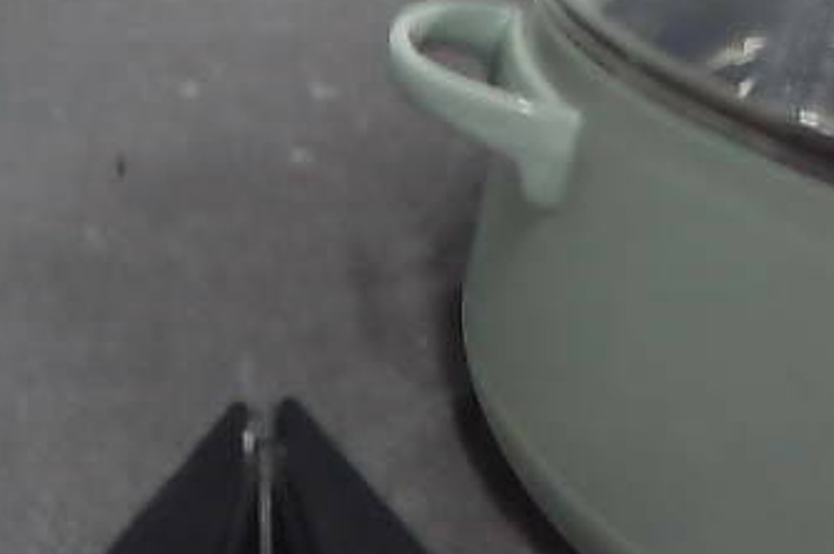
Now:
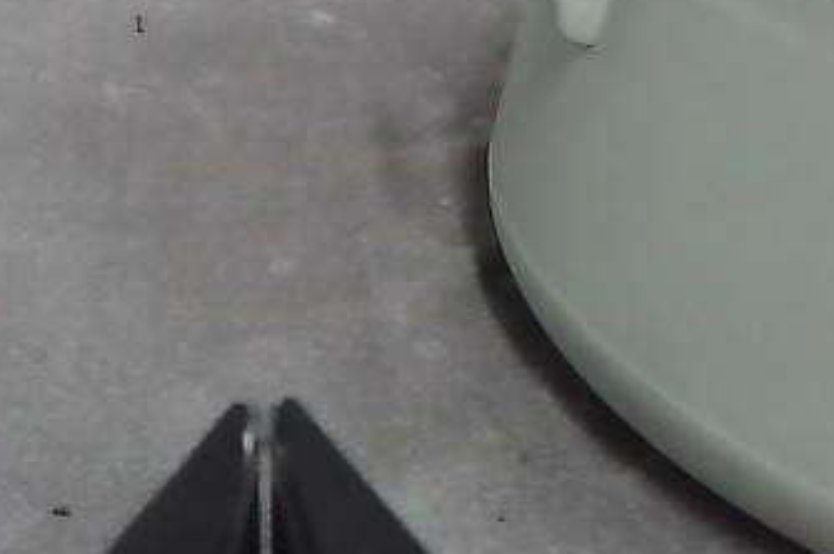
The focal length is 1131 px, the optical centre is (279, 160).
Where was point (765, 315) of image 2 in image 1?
[729, 478]
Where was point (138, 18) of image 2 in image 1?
[120, 159]
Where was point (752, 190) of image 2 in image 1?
[711, 356]
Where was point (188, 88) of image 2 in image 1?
[168, 231]
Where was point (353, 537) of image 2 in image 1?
on the gripper
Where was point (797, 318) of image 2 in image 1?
[760, 481]
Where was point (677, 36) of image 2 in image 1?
[633, 205]
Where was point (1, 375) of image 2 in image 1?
out of view
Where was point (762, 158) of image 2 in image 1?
[718, 325]
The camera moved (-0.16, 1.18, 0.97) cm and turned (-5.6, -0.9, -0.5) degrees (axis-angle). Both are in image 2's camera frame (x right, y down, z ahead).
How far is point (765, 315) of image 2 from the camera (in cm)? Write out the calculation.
In image 1: (729, 478)
Lens distortion: small
Corrected for the turn = (729, 478) rotated by (5.6, 0.9, 0.5) degrees = (737, 367)
Shift in y = 367 - 315 = 52 px
Pixels from centre = 367 - 160 = 207 px
Depth = (focal length × move down - pixels from centre × move ahead) / shift = (1131 × 1.18 - 207 × 0.97) / 52 = (1334.58 - 200.79) / 52 = 1133.79 / 52 = 21.8 cm
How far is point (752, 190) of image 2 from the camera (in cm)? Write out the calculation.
In image 1: (711, 356)
Lens distortion: small
Corrected for the turn = (711, 356) rotated by (5.6, 0.9, 0.5) degrees = (725, 248)
Shift in y = 248 - 190 = 58 px
Pixels from centre = 248 - 160 = 88 px
Depth = (focal length × move down - pixels from centre × move ahead) / shift = (1131 × 1.18 - 88 × 0.97) / 58 = (1334.58 - 85.36) / 58 = 1249.22 / 58 = 21.5 cm
